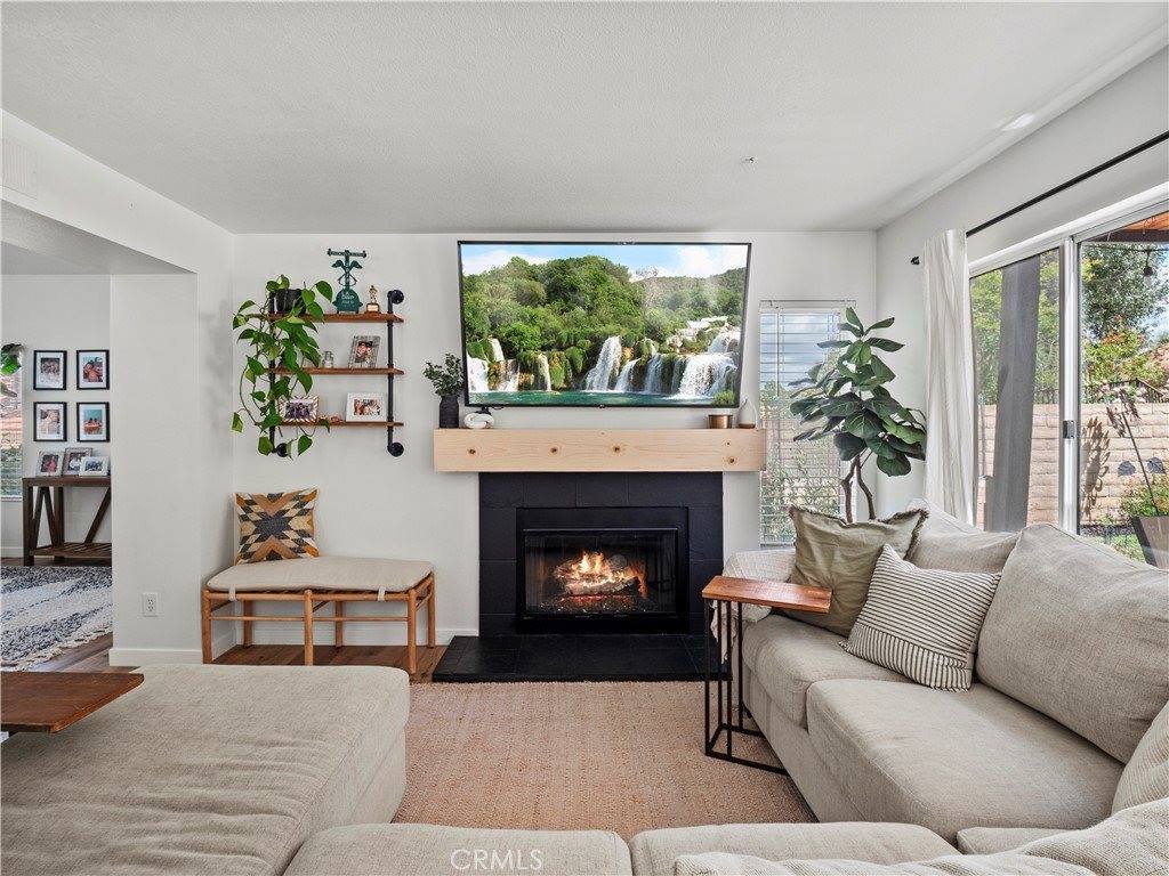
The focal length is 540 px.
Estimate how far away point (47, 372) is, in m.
5.157
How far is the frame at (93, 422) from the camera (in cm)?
517.0
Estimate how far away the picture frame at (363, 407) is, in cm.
306.0
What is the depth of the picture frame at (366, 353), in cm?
307.0
